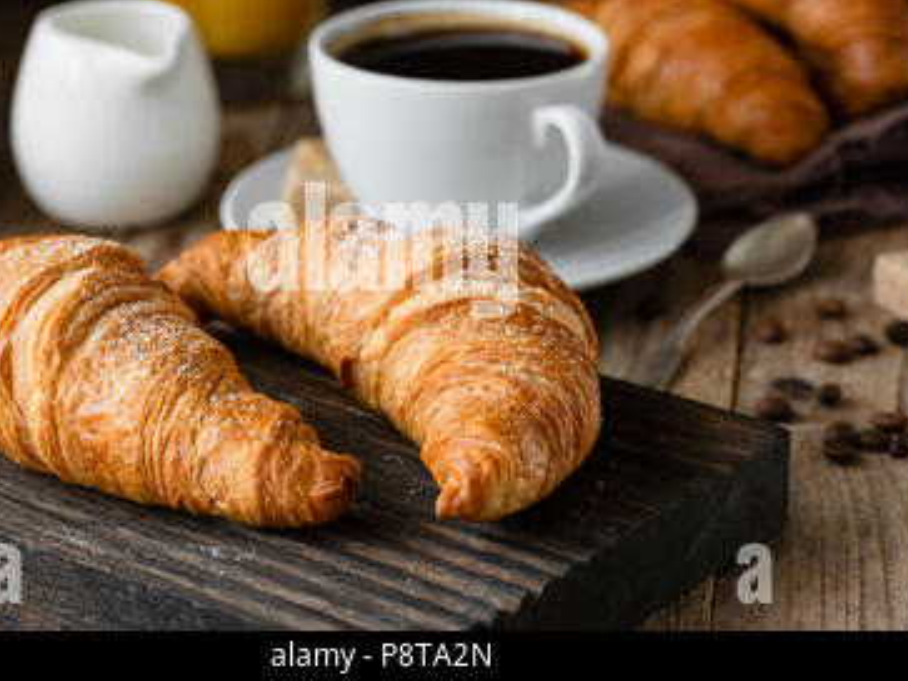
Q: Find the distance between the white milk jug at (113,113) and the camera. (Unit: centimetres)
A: 74.0cm.
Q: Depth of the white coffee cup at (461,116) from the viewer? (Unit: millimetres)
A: 682mm.
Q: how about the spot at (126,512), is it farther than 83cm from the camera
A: No.
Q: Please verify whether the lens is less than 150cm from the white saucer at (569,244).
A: Yes.
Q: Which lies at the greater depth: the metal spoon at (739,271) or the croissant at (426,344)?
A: The metal spoon.
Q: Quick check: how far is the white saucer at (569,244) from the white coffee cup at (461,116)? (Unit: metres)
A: 0.056m.
